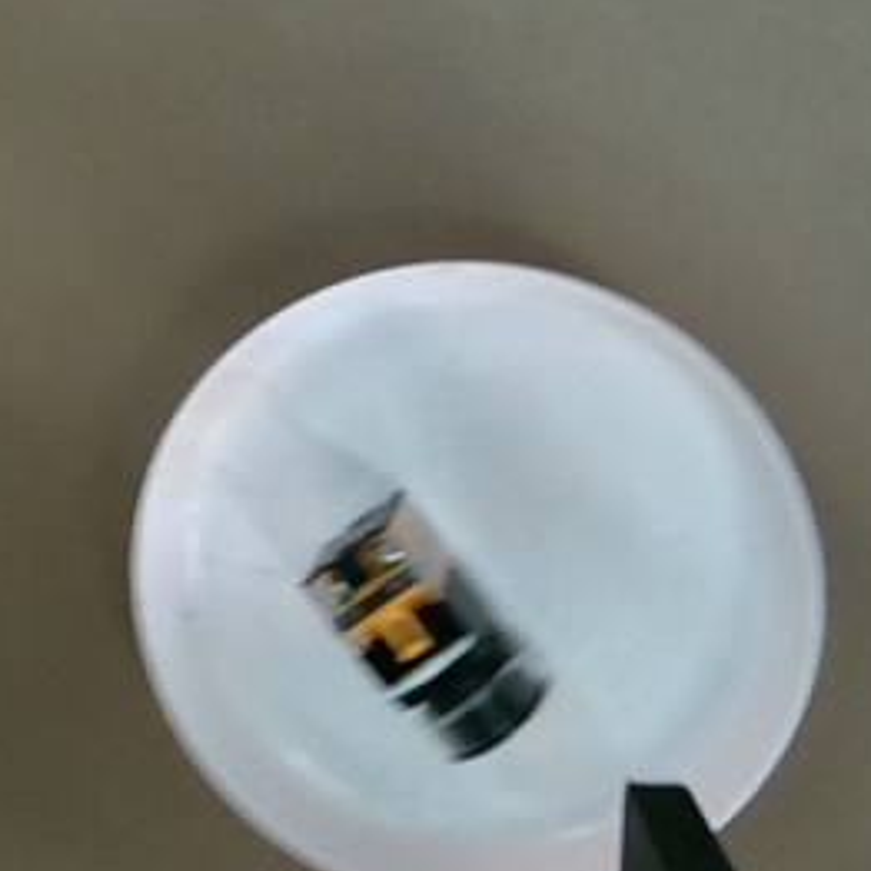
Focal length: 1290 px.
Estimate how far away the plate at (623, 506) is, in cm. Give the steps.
Real size: about 18.5 cm
Edge pixels: (191, 754), (758, 413)
Apparent size = sqrt((758 - 191)^2 + (754 - 413)^2) = 662 px
Depth = focal length * real size / apparent size = 1290 * 18.5 / 662 = 36.0 cm
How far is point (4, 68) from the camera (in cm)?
36.1
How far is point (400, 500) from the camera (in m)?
0.35
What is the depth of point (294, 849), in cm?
36.9
